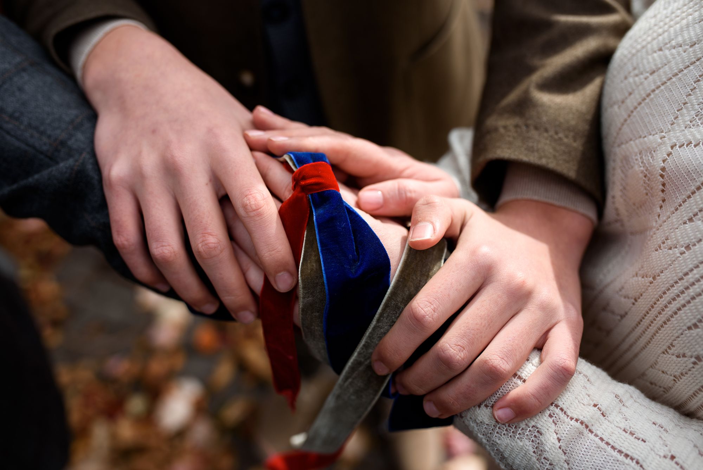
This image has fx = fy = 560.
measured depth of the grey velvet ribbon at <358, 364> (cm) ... 35
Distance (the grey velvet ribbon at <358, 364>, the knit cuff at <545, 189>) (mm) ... 175
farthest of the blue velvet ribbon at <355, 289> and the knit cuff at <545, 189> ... knit cuff
